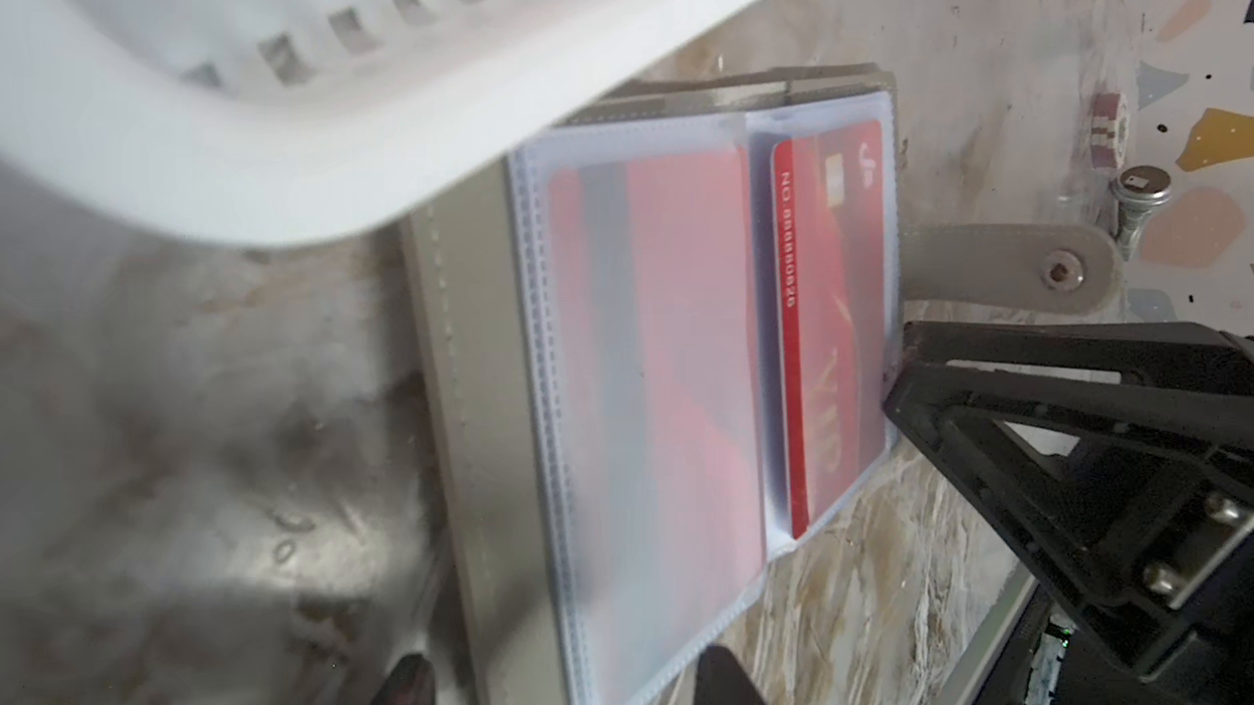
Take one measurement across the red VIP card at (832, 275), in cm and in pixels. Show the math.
Real span: about 8.2 cm
Edge pixels: (828, 132), (840, 496)
Span in pixels = sqrt((840 - 828)^2 + (496 - 132)^2) = 364 px
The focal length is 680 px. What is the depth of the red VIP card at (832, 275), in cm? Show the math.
Distance from the camera = focal length * real span / span in pixels = 680 * 8.2 / 364 = 15.3 cm
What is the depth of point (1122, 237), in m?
0.42
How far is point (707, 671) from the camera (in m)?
0.09
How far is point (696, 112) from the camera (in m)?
0.12
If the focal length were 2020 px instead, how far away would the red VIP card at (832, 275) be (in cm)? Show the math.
Distance from the camera = focal length * real span / span in pixels = 2020 * 8.2 / 364 = 45.5 cm
